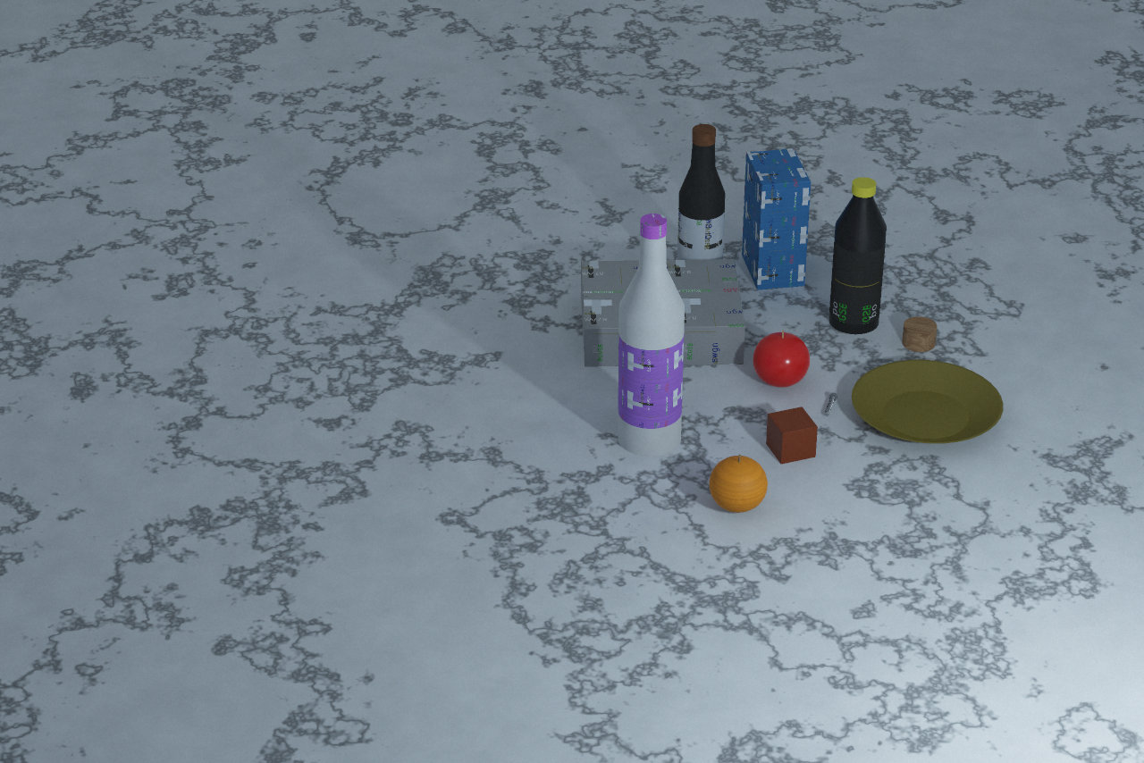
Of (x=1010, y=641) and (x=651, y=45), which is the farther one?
(x=651, y=45)

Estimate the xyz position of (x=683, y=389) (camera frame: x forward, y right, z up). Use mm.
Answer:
(2906, 138, -11)

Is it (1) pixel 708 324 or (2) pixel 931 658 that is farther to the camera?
(1) pixel 708 324

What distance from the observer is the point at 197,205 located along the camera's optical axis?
3301mm

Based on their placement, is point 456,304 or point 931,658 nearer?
point 931,658

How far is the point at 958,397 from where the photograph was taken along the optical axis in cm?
288.0

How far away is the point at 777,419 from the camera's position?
277.2 centimetres

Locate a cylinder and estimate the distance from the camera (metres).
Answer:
[919,334], 2.963 metres

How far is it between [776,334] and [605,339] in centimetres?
21.3

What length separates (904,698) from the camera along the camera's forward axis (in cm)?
242.4

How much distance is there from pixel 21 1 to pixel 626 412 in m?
1.623

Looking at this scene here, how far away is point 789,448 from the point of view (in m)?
2.763

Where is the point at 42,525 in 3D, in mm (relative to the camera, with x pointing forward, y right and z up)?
(2675, -605, -165)

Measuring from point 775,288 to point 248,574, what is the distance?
876mm

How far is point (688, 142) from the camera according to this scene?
3.455 metres

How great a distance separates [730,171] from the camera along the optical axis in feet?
11.085

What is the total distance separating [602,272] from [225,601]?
2.422ft

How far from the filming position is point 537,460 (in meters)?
2.780
